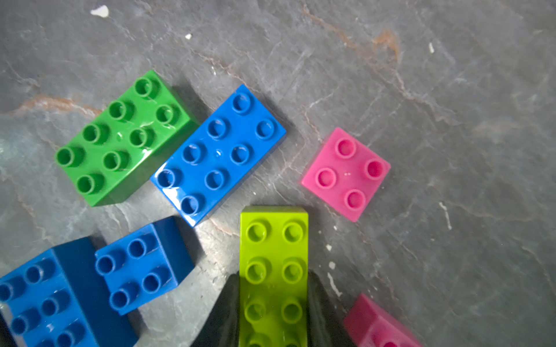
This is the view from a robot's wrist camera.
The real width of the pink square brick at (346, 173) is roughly 0.032 m.
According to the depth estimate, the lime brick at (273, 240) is 0.089 m from the camera.
